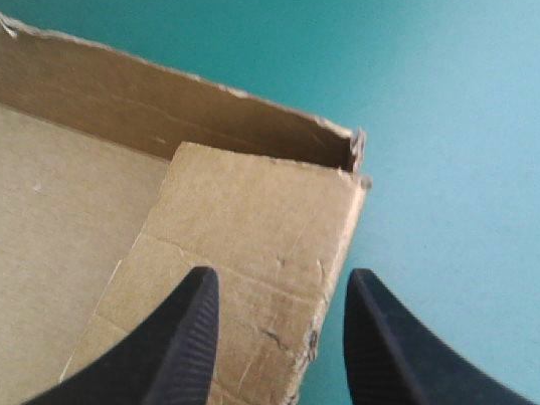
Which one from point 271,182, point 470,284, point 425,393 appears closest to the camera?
point 425,393

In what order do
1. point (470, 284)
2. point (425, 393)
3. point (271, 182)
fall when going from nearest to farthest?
point (425, 393) → point (271, 182) → point (470, 284)

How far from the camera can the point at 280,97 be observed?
314 millimetres

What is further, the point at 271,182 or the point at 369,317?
the point at 271,182

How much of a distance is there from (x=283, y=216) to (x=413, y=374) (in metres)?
0.112

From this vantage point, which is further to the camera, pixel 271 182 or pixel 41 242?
pixel 41 242

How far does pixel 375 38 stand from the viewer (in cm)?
32.0

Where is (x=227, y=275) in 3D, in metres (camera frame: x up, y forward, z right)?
(-0.027, 0.188, -0.016)

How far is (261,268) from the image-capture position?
0.182 m

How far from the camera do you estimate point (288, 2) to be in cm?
33.3

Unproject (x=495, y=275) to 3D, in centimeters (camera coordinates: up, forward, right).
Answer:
(-3.9, 27.2, 12.2)

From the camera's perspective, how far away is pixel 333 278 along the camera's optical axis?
0.170m

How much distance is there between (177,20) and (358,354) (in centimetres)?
29.2

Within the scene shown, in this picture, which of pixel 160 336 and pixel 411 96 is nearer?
pixel 160 336

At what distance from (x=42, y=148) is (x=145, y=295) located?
6.24 inches

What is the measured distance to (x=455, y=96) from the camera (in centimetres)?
30.3

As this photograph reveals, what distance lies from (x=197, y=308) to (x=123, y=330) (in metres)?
0.119

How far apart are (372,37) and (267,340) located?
225 millimetres

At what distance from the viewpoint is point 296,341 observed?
0.544ft

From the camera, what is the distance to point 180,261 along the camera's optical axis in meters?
0.203

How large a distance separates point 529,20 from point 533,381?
0.707 feet

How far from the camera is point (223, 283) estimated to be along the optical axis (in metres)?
0.187

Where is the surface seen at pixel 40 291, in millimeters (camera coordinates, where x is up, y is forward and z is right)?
(-50, 287, -129)
